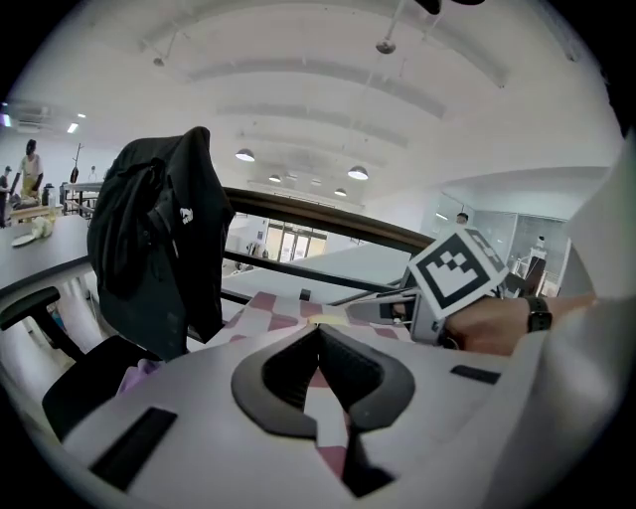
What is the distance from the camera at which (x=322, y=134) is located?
3309mm

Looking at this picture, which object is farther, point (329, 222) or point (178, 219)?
point (329, 222)

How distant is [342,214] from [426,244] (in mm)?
303

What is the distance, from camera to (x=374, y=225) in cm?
42.8

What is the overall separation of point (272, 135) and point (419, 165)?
12.932 ft

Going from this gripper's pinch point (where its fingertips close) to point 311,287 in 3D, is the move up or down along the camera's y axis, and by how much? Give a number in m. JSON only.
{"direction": "down", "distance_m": 0.444}

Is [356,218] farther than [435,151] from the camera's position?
No

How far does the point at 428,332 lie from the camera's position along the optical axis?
11.8 centimetres

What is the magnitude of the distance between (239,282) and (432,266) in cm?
237.9

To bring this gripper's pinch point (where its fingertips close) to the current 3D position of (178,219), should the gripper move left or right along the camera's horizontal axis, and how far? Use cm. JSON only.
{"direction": "left", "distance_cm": 23.7}

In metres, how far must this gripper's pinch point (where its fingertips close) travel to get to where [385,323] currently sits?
0.106

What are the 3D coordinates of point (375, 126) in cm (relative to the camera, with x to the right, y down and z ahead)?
(127.0, -274.6, 258.8)

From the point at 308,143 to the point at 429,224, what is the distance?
3.799 meters

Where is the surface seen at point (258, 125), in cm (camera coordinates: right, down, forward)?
(-158.1, -346.5, 323.0)

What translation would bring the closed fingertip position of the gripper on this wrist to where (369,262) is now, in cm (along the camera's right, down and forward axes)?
(65.6, 8.0, 173.4)

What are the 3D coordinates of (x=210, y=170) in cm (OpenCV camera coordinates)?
(-21.3, -16.4, 24.1)

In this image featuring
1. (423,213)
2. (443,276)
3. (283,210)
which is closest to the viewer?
(443,276)

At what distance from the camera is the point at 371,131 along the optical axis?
277.9 cm

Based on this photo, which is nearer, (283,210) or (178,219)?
(178,219)

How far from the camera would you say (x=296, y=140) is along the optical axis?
374.8 cm

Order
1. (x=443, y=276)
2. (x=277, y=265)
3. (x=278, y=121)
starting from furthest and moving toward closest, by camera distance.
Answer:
(x=278, y=121) > (x=277, y=265) > (x=443, y=276)

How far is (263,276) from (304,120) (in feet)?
12.050

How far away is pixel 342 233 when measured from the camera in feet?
1.462

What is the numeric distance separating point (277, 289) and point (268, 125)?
4175 millimetres

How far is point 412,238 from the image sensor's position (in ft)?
1.422

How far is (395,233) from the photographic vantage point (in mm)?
431

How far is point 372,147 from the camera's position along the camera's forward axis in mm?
3289
